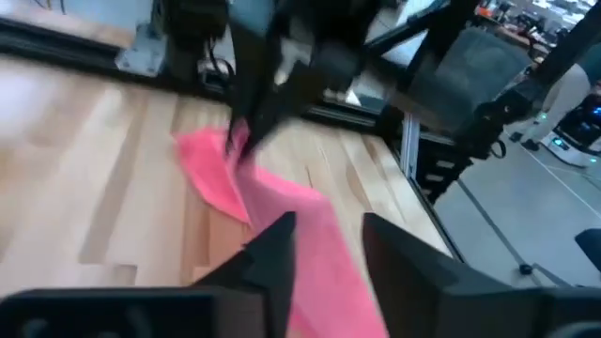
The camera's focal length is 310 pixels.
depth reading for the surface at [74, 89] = 37.6 cm.
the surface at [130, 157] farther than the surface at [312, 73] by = 17.8 cm.
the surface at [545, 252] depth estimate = 193.2 cm.
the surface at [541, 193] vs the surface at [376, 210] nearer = The surface at [376, 210].
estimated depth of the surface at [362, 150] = 51.6 cm.
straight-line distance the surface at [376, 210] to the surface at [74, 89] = 41.5 cm.
